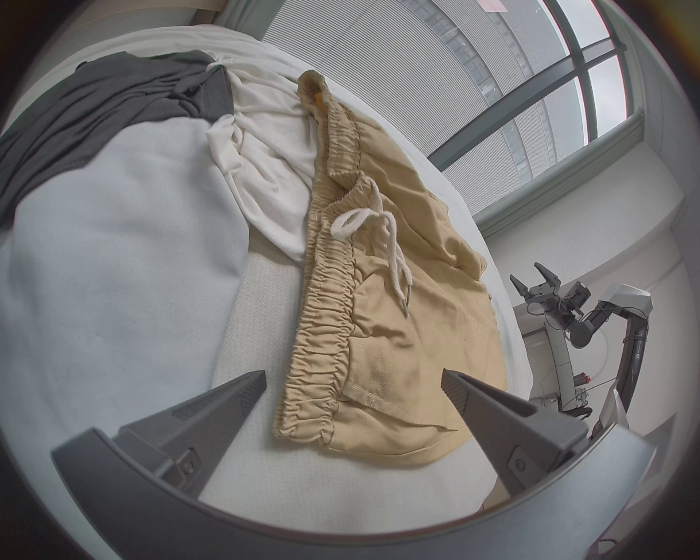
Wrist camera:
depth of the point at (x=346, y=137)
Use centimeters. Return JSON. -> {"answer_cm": 13.3}
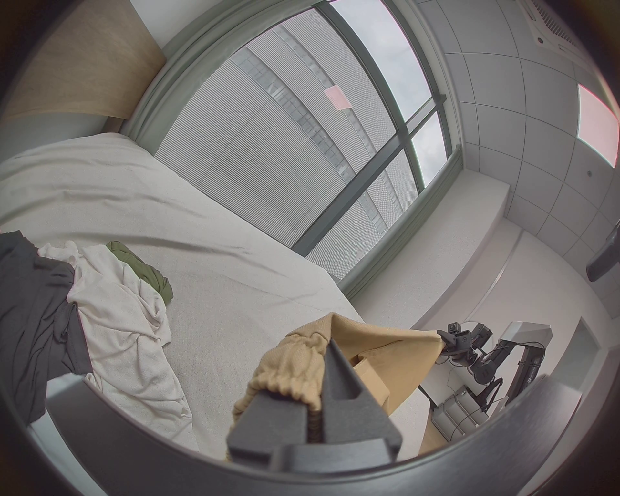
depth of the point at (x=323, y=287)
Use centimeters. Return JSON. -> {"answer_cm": 114.2}
